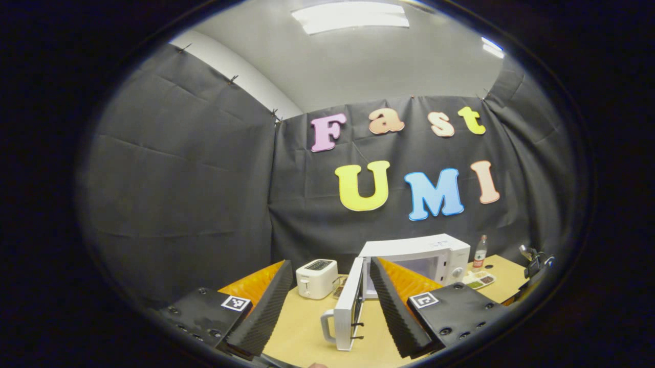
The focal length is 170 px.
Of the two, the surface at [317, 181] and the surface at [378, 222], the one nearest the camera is the surface at [378, 222].
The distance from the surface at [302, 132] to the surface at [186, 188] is 100 centimeters.
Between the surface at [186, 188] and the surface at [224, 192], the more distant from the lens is the surface at [224, 192].
